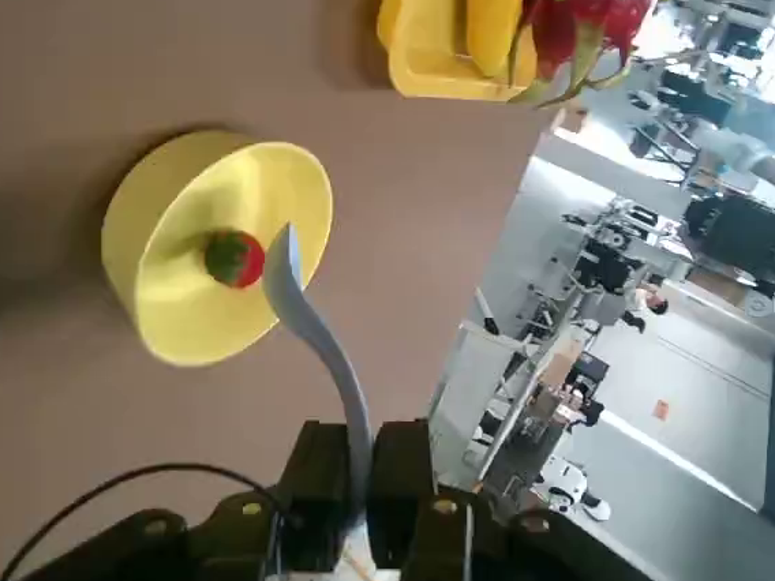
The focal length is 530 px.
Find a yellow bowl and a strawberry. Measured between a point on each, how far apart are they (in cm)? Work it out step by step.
Yellow bowl: at (179, 304), depth ≈ 28.1 cm
Strawberry: at (235, 258), depth ≈ 27.8 cm
Offset across the image ≈ 4.0 cm
Depth offset = 28.1 - 27.8 = 0.3 cm
Distance = sqrt(offset across the image^2 + depth offset^2) = sqrt(4.0^2 + 0.3^2) = 4.0 cm
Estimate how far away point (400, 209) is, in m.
0.463
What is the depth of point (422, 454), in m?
0.126
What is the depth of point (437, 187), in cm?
50.1
